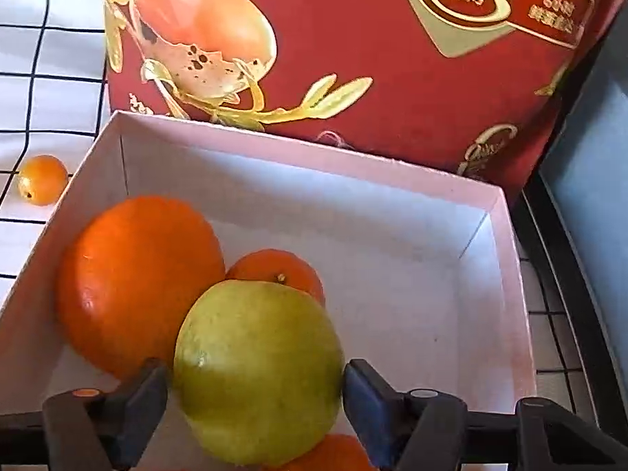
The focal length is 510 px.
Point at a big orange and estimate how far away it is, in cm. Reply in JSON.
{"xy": [137, 280], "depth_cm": 18.7}
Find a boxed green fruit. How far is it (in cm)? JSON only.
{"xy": [258, 363], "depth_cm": 13.3}
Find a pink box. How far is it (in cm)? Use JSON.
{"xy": [488, 225], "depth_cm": 23.7}
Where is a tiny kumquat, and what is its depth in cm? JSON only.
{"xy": [42, 179], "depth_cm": 27.6}
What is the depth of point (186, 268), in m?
0.194
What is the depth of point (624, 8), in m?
0.204
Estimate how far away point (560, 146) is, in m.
0.271
